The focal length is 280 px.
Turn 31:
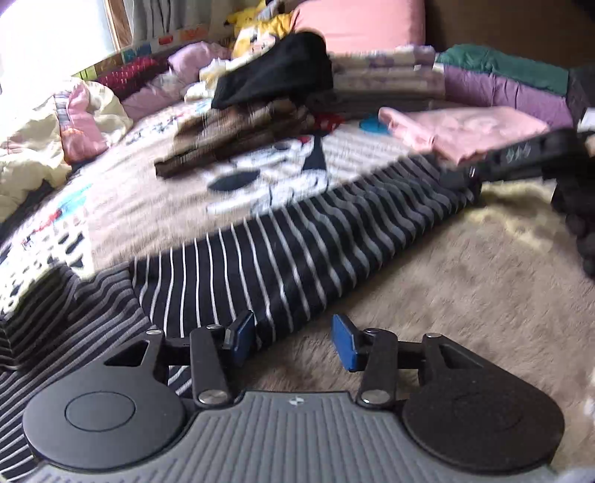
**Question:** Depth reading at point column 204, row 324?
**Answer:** ~149 millimetres.

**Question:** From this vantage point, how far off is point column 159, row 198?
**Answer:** ~308 millimetres.

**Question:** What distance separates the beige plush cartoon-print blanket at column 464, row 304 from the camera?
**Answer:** ~135 millimetres.

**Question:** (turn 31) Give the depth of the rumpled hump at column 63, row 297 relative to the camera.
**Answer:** ~175 millimetres.

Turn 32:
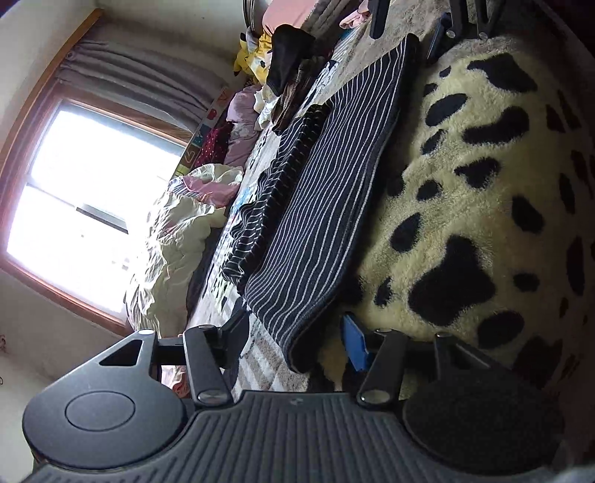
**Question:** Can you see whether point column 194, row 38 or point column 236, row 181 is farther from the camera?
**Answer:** Point column 194, row 38.

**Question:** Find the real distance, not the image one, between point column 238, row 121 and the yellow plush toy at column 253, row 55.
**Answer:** ~460 millimetres.

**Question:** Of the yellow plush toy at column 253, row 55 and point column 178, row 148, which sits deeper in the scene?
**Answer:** Point column 178, row 148.

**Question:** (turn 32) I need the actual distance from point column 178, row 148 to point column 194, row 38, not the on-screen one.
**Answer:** ~969 millimetres.

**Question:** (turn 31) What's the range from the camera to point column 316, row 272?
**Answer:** ~163 millimetres.

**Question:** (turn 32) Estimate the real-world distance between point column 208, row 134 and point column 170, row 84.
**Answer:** ~557 millimetres.

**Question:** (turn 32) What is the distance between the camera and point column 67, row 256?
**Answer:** ~1598 millimetres.

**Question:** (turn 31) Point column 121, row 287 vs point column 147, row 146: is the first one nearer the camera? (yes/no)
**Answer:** Yes.

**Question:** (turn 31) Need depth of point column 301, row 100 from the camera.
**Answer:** ~387 millimetres.

